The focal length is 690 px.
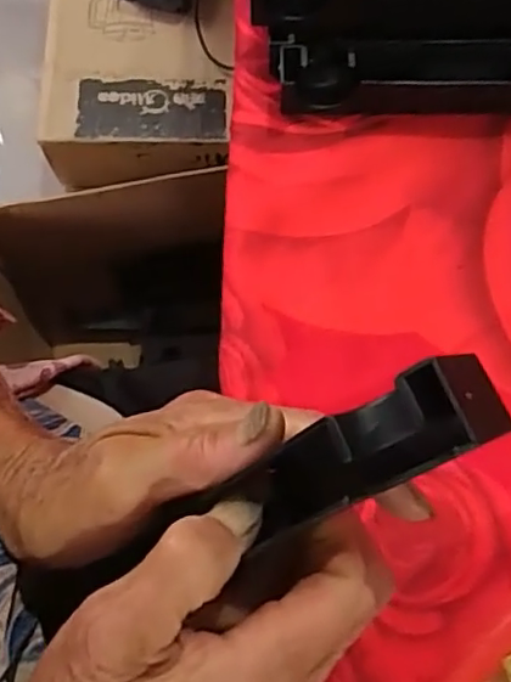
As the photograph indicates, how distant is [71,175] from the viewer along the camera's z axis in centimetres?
75.6

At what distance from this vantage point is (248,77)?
0.378 meters

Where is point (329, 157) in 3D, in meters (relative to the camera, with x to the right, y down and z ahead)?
(0.040, -0.100, 0.366)

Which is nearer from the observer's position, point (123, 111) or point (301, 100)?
point (301, 100)

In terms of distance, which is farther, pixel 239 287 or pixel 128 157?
pixel 128 157

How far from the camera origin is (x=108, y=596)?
20.8cm

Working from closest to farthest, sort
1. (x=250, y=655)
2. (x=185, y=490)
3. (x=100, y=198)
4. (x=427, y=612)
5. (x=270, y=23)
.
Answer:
(x=250, y=655) < (x=185, y=490) < (x=427, y=612) < (x=270, y=23) < (x=100, y=198)

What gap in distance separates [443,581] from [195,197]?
0.497 m

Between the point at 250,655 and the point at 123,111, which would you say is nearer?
the point at 250,655

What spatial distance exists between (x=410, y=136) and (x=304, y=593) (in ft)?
0.819

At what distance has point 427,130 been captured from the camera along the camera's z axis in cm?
37.0

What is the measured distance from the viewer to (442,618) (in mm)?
300

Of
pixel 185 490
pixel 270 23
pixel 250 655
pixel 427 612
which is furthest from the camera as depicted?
pixel 270 23

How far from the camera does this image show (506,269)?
0.346 meters

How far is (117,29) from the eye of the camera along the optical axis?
75.1 centimetres

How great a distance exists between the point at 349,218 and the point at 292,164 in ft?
0.143

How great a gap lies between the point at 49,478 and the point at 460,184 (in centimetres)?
24.8

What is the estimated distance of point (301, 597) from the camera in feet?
0.714

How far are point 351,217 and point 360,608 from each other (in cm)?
19.9

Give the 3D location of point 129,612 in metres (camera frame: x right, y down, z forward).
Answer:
(-0.035, 0.073, 0.203)

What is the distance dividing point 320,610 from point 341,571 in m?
0.014

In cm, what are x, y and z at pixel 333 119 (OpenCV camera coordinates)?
(4.4, -12.4, 37.1)

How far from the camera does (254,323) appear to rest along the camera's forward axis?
1.123ft
